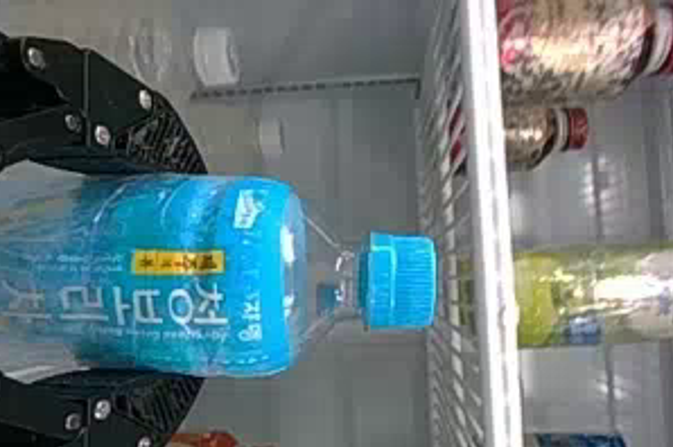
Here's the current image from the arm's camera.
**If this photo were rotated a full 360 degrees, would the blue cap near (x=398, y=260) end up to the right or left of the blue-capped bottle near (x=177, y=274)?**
right

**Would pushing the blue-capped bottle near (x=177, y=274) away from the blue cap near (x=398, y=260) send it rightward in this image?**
no

